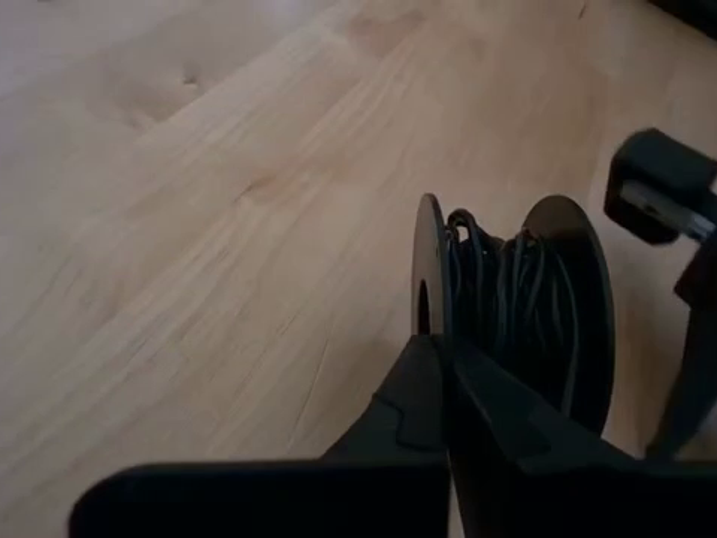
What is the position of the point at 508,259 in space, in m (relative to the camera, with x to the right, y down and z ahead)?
(0.039, -0.003, 0.123)

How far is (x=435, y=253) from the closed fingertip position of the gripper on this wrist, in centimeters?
2.6

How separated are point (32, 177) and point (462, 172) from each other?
16.7 cm

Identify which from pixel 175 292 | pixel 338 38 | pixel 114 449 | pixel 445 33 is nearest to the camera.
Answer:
pixel 114 449

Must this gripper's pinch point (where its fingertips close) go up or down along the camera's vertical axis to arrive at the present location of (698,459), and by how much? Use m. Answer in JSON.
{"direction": "down", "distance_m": 0.051}

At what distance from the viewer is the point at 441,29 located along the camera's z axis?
29.7 centimetres

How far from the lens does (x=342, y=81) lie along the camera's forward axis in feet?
0.789

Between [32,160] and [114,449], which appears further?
[32,160]

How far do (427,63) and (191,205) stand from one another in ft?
0.542

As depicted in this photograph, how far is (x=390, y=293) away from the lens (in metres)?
0.176

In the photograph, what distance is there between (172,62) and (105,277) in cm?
11.1

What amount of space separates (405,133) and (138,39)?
0.123m

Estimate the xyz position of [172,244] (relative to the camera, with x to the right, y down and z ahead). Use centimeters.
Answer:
(-6.1, -0.8, 16.5)

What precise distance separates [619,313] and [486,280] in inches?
4.48

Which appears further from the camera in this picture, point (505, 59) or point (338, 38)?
point (505, 59)

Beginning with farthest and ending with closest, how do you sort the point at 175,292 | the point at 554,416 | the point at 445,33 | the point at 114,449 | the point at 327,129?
the point at 445,33 → the point at 327,129 → the point at 175,292 → the point at 114,449 → the point at 554,416

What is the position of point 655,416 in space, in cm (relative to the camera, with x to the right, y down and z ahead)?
(11.3, 5.6, 17.4)

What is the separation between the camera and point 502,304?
0.115 metres

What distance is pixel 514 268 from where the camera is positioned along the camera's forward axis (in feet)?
0.399

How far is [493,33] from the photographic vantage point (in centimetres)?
31.4

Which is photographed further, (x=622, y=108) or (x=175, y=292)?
(x=622, y=108)

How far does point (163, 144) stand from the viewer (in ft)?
0.619

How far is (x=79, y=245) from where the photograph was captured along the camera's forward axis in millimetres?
157

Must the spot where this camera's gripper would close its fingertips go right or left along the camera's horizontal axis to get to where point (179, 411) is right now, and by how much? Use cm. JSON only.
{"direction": "left", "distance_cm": 6.8}

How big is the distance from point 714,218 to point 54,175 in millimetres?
232

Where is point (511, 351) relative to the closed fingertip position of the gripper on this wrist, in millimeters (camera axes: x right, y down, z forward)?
(17, 0, 5)

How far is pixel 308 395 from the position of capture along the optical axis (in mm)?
147
